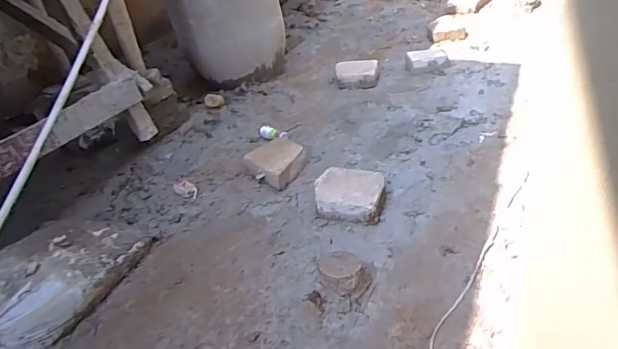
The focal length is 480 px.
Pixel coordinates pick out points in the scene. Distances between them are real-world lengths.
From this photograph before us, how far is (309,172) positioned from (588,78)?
145.0cm

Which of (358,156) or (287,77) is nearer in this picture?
(358,156)

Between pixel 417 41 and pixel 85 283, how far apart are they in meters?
2.088

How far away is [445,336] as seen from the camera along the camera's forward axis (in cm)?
113.9

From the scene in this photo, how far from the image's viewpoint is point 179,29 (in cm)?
230.0

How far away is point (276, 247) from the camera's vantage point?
4.949 ft

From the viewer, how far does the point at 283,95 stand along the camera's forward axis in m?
2.304

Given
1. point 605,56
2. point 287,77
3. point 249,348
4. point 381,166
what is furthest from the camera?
point 287,77

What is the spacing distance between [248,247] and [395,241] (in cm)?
46.5

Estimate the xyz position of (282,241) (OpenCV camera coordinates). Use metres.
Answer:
(-0.080, 0.211, 1.525)

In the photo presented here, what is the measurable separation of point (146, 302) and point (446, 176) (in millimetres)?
1033

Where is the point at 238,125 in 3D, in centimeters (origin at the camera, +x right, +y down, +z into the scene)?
(-31.2, -21.6, 215.4)

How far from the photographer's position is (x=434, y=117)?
1.986 metres

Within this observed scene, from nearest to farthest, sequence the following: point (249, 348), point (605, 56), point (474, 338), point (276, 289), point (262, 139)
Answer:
point (605, 56), point (474, 338), point (249, 348), point (276, 289), point (262, 139)

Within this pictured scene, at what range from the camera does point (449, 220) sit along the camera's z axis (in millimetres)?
1463

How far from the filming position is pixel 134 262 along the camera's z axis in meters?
1.511

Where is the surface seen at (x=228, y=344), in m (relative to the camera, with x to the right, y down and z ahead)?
(-0.202, 0.429, 1.234)

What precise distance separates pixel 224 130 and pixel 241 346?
112.6 centimetres

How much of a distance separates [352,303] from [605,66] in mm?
1005

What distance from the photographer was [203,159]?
1946 millimetres

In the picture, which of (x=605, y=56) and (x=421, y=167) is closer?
(x=605, y=56)

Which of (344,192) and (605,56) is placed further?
(344,192)

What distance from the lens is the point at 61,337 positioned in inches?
52.68
